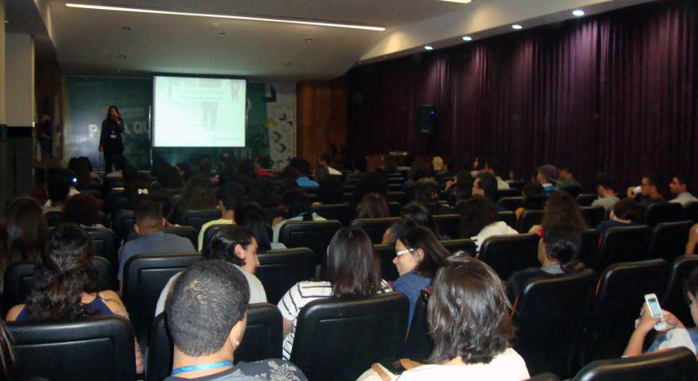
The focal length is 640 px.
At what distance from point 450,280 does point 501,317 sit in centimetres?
17

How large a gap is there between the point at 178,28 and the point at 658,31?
8.44m

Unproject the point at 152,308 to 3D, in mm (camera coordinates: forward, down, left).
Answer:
(3564, 657, 1090)

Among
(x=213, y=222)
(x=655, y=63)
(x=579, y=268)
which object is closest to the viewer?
(x=579, y=268)

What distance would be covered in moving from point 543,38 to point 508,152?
7.22 feet

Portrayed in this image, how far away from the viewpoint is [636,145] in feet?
32.0

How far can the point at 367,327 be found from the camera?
8.63 feet

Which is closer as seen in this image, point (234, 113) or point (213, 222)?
point (213, 222)

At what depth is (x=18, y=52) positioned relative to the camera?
998 cm

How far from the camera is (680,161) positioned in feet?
29.8

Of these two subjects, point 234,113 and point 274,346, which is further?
point 234,113

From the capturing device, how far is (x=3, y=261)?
3.35 metres

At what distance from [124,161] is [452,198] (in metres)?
7.65

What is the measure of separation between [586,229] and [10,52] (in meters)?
8.93

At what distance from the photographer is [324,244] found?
5133mm

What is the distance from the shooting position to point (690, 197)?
734 centimetres

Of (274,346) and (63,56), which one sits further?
(63,56)

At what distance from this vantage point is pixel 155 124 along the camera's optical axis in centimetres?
1566

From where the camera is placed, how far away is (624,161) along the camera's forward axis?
9.97 meters

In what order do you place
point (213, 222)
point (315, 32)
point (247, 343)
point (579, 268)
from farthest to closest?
point (315, 32) → point (213, 222) → point (579, 268) → point (247, 343)

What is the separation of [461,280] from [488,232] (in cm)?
304

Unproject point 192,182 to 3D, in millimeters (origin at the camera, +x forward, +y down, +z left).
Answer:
(6336, -76, 1544)

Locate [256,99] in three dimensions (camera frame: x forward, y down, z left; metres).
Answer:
(18.03, -2.56, 2.61)
